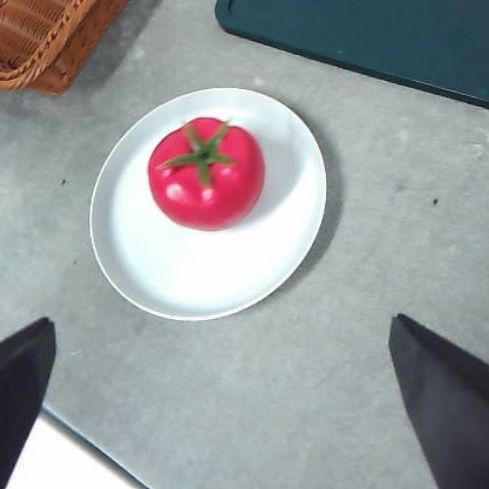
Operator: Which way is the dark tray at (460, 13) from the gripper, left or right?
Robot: Right.
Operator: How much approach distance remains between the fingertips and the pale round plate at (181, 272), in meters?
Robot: 0.242 m.
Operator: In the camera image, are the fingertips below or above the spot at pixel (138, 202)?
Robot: Below.
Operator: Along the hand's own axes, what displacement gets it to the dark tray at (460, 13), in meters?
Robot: Right by 0.177 m, then up by 0.063 m, then forward by 0.318 m.
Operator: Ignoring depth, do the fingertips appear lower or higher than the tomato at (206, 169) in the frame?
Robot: Lower.
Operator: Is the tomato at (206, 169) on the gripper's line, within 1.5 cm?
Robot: No.
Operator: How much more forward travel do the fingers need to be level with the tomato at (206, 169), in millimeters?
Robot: 233 mm.
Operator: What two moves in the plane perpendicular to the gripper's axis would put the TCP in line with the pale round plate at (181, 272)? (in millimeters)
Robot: Left by 31 mm, then down by 115 mm.
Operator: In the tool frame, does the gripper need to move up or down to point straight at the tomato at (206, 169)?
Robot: Down.
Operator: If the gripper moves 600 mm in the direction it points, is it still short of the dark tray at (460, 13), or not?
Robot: No.
